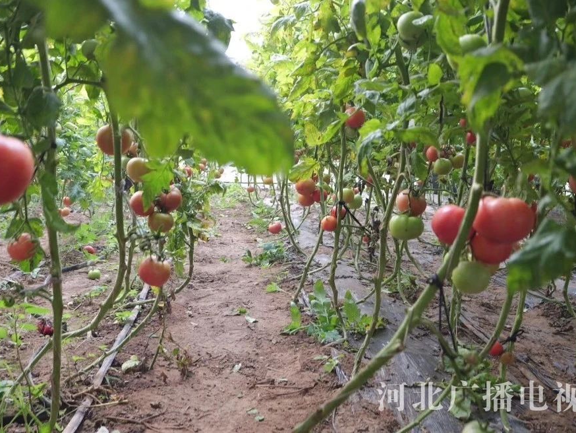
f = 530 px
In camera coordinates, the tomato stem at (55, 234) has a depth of 81 centimeters.
